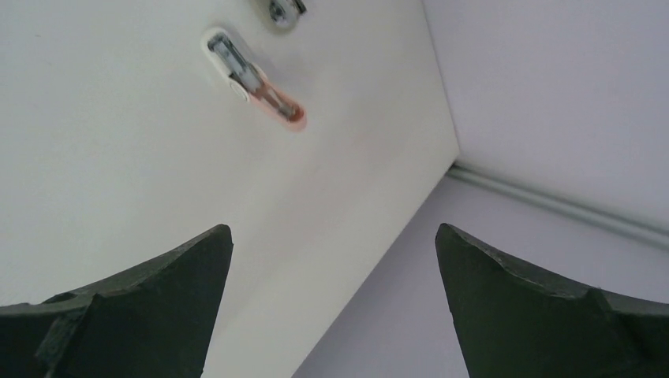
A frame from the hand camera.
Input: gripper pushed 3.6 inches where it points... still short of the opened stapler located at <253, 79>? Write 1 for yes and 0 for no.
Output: 1
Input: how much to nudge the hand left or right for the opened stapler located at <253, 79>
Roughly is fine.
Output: Left: 3 inches.
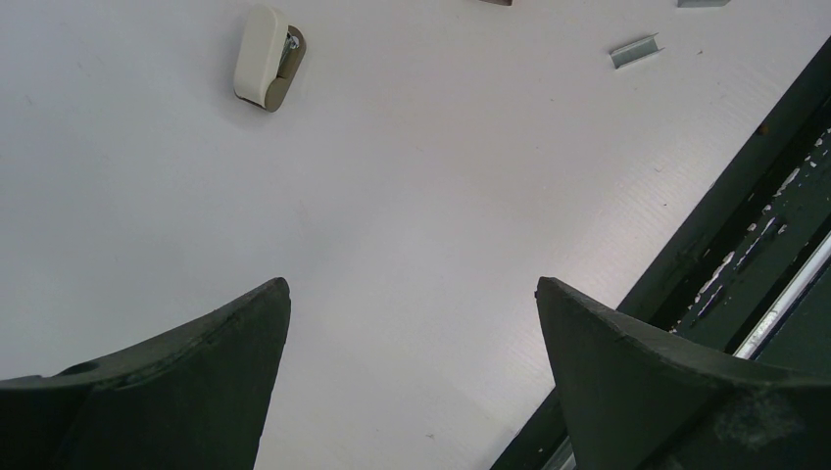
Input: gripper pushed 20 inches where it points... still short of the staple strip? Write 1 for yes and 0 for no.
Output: 0
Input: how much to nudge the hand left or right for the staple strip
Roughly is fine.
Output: Right: 7 inches.
